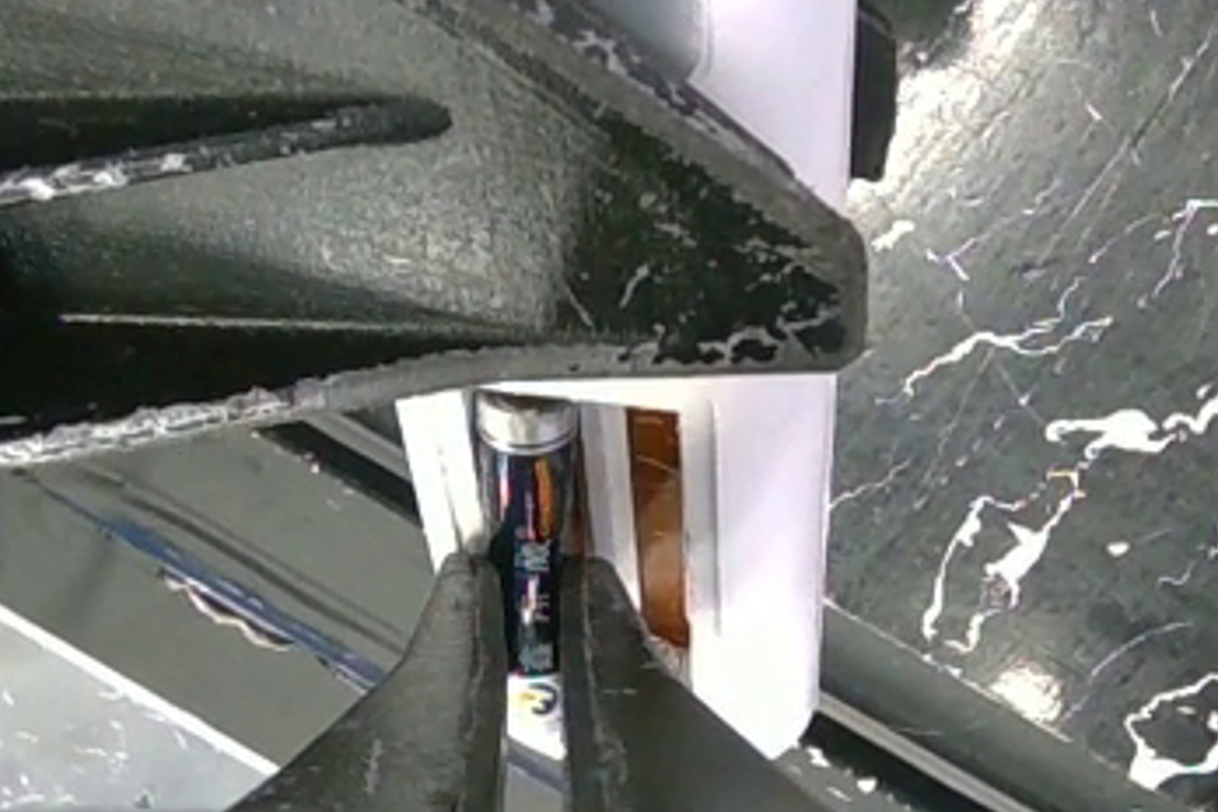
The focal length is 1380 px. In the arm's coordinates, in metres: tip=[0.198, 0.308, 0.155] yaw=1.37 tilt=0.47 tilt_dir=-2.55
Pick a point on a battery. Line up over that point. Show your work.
Battery: at (523, 432)
Where the gripper would land: (539, 592)
Error right in the picture ≈ 0.001 m
Error up in the picture ≈ 0.025 m
Picture right, in the arm's axes = (cos(yaw), sin(yaw)) = (cos(1.37), sin(1.37)) = (0.199, 0.980)
Picture up, in the arm's axes = (-sin(yaw), cos(yaw)) = (-0.980, 0.199)
Move = error right · picture right + error up · picture up = 0.001 · (0.199, 0.980) + 0.025 · (-0.980, 0.199) = (-0.024, 0.006) m
New position = tip + move = (0.198, 0.308) + (-0.024, 0.006) = (0.174, 0.314) m
Distance to move = √((-0.024)² + 0.006²) = 0.025 m
Lined up already (within 0.02 m)? 0.025 ≥ 0.02, so no
